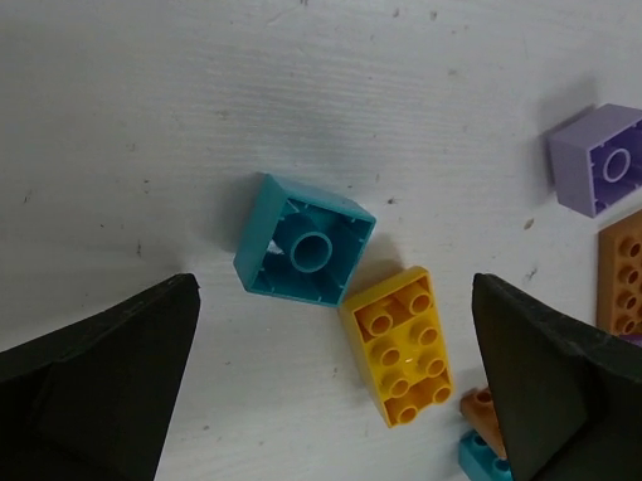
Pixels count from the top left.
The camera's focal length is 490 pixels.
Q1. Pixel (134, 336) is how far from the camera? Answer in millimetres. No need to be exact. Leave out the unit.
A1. 111

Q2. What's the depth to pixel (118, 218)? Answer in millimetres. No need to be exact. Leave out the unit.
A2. 144

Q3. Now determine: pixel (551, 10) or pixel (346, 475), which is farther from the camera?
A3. pixel (346, 475)

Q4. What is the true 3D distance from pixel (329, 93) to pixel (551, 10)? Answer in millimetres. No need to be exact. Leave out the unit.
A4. 89

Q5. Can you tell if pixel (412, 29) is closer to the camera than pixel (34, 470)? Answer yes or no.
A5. No

